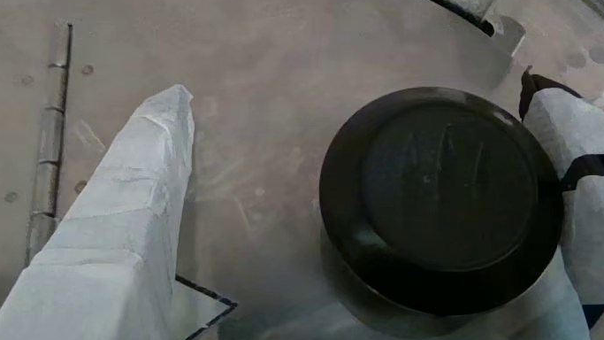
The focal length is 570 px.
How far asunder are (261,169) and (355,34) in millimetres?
46

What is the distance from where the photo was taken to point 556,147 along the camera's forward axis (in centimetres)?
10.7

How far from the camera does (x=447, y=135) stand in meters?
0.106

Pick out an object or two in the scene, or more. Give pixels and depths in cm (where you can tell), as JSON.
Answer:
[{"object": "black knob", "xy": [441, 195]}, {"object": "lid", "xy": [273, 8], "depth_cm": 15.4}]

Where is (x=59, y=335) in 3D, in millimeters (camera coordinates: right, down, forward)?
(-30, 20, 72)

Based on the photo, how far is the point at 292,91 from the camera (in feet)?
0.475

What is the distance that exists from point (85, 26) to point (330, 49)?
6.8 cm

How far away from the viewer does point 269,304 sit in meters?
0.122

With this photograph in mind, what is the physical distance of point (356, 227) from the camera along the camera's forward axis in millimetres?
104

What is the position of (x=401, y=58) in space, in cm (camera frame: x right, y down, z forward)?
(2.6, -2.9, 14.8)

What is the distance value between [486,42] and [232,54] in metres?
0.068

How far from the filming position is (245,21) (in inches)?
6.00

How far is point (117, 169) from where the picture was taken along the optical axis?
10.0cm

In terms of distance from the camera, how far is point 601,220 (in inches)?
3.54

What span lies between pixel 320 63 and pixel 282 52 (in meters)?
0.010
